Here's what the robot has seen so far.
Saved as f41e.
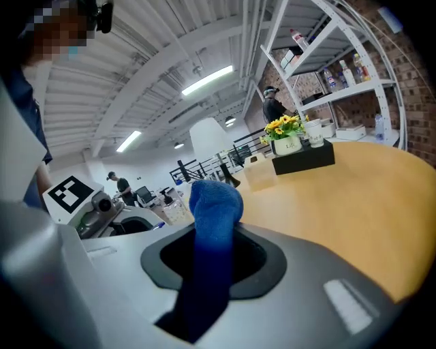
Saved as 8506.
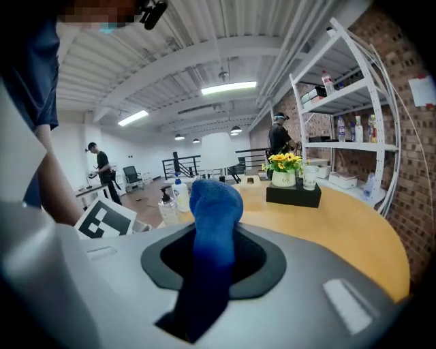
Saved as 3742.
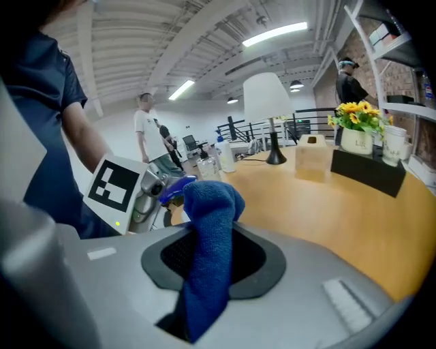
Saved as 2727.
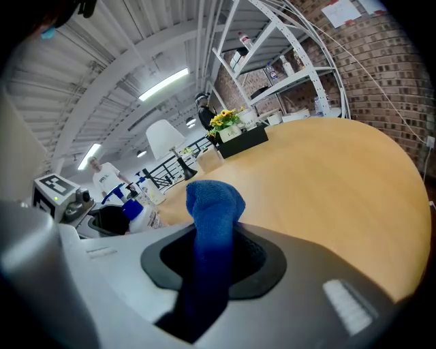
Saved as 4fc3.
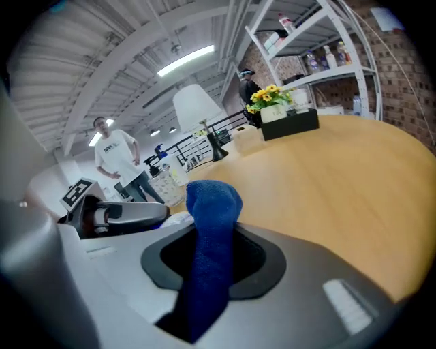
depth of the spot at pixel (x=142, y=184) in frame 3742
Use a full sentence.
The range from the camera to the spot at pixel (x=142, y=184) in frame 3742 is 0.11 m.

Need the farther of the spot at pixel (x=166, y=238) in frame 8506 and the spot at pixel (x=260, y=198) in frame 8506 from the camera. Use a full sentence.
From the camera's viewpoint, the farther of the spot at pixel (x=166, y=238) in frame 8506 and the spot at pixel (x=260, y=198) in frame 8506 is the spot at pixel (x=260, y=198) in frame 8506.

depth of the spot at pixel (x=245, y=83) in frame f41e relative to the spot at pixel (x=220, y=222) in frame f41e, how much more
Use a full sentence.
The spot at pixel (x=245, y=83) in frame f41e is farther from the camera than the spot at pixel (x=220, y=222) in frame f41e by 2.59 m.

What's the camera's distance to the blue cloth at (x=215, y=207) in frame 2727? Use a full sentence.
The range from the camera to the blue cloth at (x=215, y=207) in frame 2727 is 0.08 m.

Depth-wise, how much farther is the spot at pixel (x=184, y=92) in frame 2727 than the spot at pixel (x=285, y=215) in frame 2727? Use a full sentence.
The spot at pixel (x=184, y=92) in frame 2727 is more remote from the camera than the spot at pixel (x=285, y=215) in frame 2727 by 2.83 m.

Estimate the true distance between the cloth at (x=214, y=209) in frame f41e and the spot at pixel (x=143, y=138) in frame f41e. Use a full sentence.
Between the cloth at (x=214, y=209) in frame f41e and the spot at pixel (x=143, y=138) in frame f41e, the distance is 4.81 m.

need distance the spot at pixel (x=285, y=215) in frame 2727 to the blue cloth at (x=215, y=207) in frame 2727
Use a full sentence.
The spot at pixel (x=285, y=215) in frame 2727 and the blue cloth at (x=215, y=207) in frame 2727 sit about 0.12 m from each other.

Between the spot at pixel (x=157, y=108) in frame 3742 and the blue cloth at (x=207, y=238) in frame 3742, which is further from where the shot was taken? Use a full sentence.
Out of the blue cloth at (x=207, y=238) in frame 3742 and the spot at pixel (x=157, y=108) in frame 3742, the one further from the camera is the spot at pixel (x=157, y=108) in frame 3742.

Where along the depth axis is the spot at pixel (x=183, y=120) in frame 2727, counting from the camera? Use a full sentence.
The camera is separated from the spot at pixel (x=183, y=120) in frame 2727 by 4.14 m.

